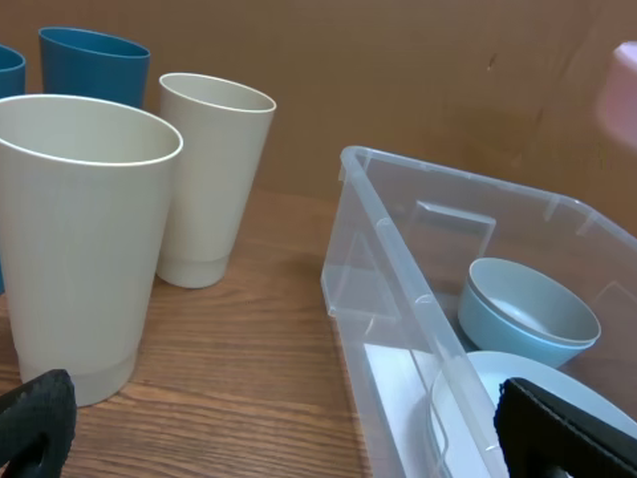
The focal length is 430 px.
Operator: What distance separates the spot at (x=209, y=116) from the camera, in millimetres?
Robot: Somewhere near 290 mm.
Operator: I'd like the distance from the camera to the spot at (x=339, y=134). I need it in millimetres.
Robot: Approximately 593 mm.
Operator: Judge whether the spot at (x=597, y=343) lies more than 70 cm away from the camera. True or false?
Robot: False.
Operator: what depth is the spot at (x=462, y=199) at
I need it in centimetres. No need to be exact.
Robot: It's roughly 44 cm from the lens.
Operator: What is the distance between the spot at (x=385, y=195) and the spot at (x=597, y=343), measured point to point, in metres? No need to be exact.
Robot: About 0.24 m, straight-line.
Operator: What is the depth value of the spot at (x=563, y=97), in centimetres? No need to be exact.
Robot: Close to 60 cm.
